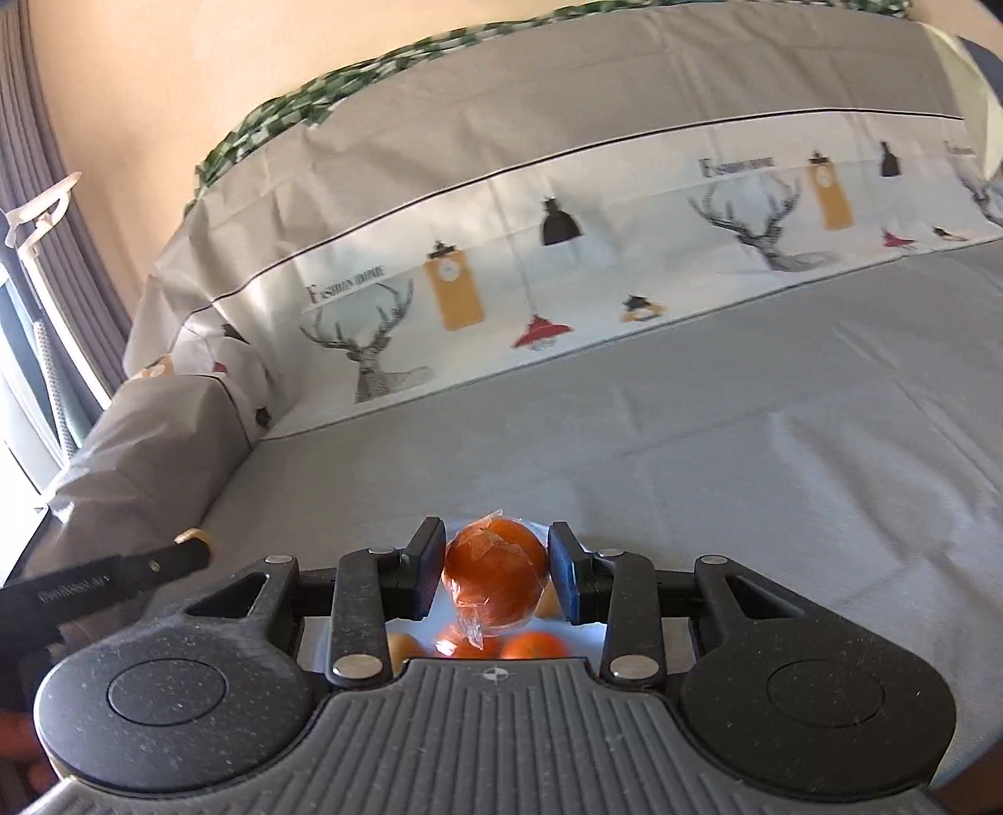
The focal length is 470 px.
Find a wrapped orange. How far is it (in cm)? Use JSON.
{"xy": [496, 574], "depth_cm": 12.5}
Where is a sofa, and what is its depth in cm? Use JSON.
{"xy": [753, 452], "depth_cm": 33.1}
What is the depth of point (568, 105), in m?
0.548
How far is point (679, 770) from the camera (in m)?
0.038
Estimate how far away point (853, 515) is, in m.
0.245
